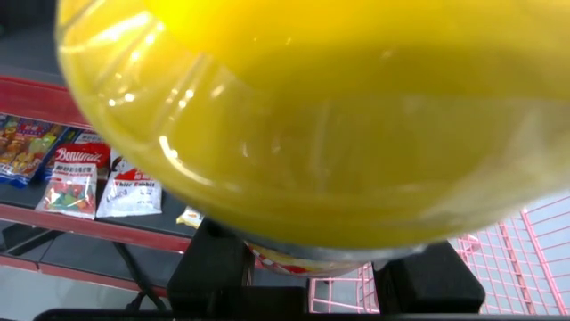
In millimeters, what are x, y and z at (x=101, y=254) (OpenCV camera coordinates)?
(-589, 298, 950)

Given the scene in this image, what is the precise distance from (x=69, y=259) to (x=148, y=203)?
546 millimetres

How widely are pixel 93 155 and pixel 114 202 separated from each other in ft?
0.403

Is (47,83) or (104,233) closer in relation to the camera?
(47,83)

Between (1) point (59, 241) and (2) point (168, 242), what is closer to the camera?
(2) point (168, 242)

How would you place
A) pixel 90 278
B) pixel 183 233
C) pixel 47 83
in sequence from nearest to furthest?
pixel 47 83
pixel 183 233
pixel 90 278

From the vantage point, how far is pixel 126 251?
95.5 cm

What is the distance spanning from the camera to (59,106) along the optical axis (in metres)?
0.274

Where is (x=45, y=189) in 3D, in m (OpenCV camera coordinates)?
(-0.520, 0.058, 0.642)

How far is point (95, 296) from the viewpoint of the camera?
0.901m

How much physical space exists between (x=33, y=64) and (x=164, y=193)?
1.369 feet

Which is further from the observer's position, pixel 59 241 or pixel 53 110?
pixel 59 241

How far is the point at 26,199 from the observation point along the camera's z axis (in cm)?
63.4

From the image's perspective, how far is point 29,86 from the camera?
270 mm

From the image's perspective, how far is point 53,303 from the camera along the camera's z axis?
2.971 ft

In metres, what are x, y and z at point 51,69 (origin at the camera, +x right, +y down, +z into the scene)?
(-0.223, -0.091, 0.282)

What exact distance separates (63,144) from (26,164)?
0.082 metres

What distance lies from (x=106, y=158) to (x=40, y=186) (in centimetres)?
15.5

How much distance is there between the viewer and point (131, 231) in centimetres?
62.6

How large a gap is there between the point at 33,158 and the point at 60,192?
0.113m

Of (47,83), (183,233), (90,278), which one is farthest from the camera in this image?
(90,278)

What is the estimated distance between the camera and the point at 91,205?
0.630 metres

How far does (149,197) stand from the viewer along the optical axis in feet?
2.071
